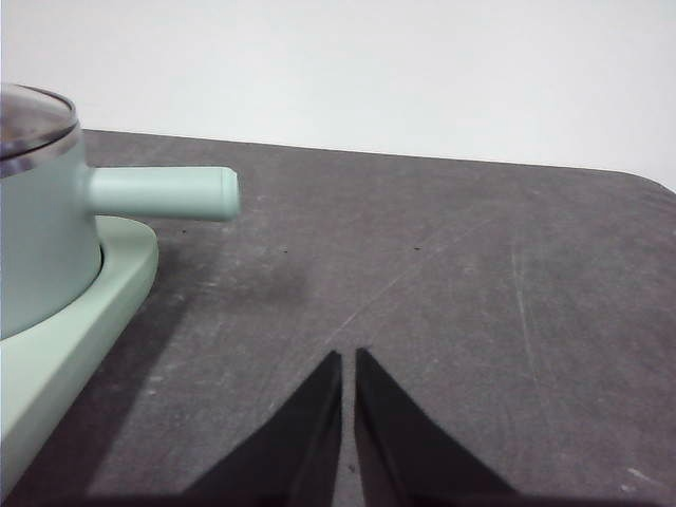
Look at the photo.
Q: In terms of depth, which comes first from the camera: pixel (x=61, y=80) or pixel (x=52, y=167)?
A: pixel (x=52, y=167)
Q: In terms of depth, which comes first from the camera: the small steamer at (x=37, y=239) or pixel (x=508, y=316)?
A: the small steamer at (x=37, y=239)
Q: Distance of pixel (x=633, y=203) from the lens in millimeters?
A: 621 mm
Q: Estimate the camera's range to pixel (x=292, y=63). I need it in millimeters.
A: 676 mm
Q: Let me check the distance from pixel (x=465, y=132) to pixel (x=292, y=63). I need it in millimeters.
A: 269 mm
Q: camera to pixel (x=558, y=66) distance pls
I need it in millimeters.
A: 650 mm
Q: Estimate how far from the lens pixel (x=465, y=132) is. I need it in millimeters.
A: 703 mm
